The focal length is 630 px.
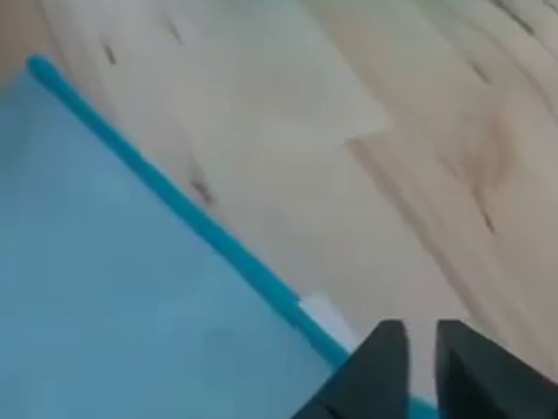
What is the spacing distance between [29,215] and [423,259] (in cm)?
12.2

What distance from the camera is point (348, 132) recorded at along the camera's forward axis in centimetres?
22.3

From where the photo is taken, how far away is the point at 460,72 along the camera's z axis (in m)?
0.24

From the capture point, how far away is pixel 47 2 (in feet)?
0.89

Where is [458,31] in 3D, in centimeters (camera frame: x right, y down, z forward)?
(7.5, -7.4, 25.6)

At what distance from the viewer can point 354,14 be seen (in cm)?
26.4

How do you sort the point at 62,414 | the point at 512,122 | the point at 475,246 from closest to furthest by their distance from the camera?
the point at 62,414
the point at 475,246
the point at 512,122

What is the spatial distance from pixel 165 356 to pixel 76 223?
0.181 ft

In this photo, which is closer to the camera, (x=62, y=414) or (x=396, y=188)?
(x=62, y=414)

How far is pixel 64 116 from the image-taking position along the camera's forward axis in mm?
231

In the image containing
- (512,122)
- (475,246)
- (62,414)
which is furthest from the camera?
(512,122)

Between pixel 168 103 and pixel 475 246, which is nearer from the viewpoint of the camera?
pixel 475 246

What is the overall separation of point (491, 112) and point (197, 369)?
5.50 inches

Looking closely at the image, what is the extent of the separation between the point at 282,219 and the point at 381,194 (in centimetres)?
3.4

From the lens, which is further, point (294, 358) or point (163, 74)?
point (163, 74)

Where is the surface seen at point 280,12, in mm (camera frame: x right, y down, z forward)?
(2, -81, 265)

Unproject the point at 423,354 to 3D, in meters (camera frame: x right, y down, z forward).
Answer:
(0.041, 0.040, 0.171)

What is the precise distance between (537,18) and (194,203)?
0.17 m

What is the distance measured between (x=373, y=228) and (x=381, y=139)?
39mm

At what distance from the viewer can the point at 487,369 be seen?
8.1cm

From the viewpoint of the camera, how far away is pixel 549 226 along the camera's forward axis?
0.20m

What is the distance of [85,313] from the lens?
183 millimetres

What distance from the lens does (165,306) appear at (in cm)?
18.4
